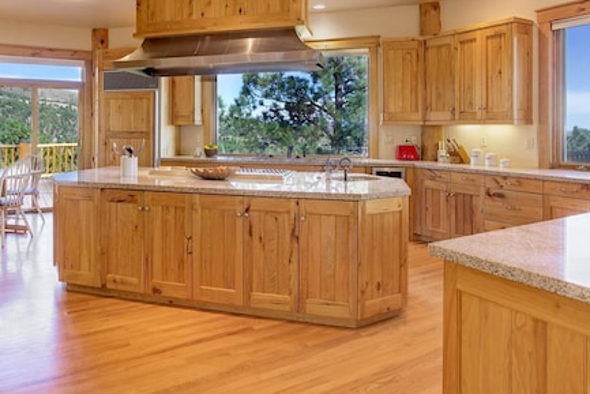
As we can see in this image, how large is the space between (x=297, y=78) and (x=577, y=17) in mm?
3057

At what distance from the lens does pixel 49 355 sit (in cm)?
245

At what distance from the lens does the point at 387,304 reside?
3.17 metres

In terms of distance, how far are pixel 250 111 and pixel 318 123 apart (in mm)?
978

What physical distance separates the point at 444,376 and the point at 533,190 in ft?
11.0

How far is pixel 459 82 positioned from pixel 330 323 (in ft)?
11.0

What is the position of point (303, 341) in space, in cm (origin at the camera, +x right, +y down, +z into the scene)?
(4, 85, 282)

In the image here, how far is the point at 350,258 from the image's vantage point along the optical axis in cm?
296

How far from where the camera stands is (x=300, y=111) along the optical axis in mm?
6252

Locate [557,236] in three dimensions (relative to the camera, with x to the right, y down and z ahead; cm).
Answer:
(82, 12, 158)

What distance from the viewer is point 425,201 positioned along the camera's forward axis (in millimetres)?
5366

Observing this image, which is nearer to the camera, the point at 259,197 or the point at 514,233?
the point at 514,233

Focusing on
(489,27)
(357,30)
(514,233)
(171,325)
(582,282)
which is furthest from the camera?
(357,30)

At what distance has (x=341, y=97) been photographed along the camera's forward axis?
615 cm

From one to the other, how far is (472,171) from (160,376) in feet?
12.1

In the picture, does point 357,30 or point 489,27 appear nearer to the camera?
point 489,27

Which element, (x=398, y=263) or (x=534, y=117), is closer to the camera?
(x=398, y=263)

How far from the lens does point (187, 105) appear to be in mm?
6237

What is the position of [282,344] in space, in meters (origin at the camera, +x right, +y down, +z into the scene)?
(-0.08, 0.86, 2.77)

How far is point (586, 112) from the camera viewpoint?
4.70 m

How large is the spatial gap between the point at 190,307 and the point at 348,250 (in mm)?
1202

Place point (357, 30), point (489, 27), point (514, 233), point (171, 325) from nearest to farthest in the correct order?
point (514, 233)
point (171, 325)
point (489, 27)
point (357, 30)

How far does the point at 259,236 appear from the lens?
10.0 ft
